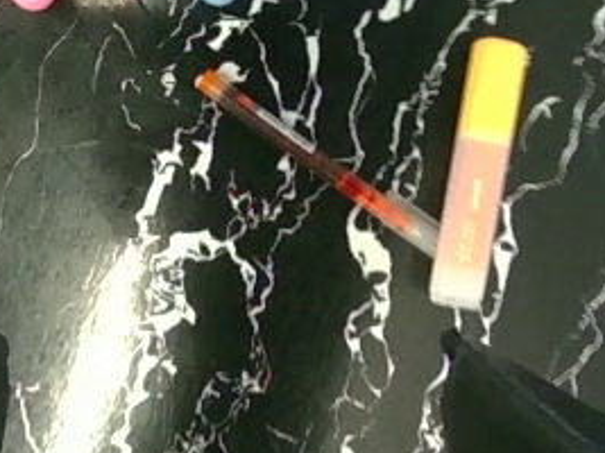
Operator: Compare the depth of pixel (599, 440) and pixel (524, 216); which is closer to the camera?
Robot: pixel (599, 440)
Operator: Estimate the real-world distance between pixel (524, 216) and pixel (599, 440). Answer in millimeters. Number only.
Robot: 329
Operator: What is the Euclidean distance between pixel (594, 171) and pixel (216, 57), in millimeters? Number only.
Robot: 181
Operator: How far do you reckon pixel (7, 5) is from pixel (207, 146), in millimeters? Number only.
Robot: 107
Operator: Depth reading at pixel (7, 5), in millimeters? Number only.
Robot: 380
Operator: Find the depth of pixel (594, 171). Answer in millimeters. Number only.
Robot: 421
Operator: Give me the depth of pixel (207, 146). Answer in millimeters. Number only.
Robot: 397
Operator: does pixel (216, 57) sit further than 200 mm away from the lens
Robot: yes
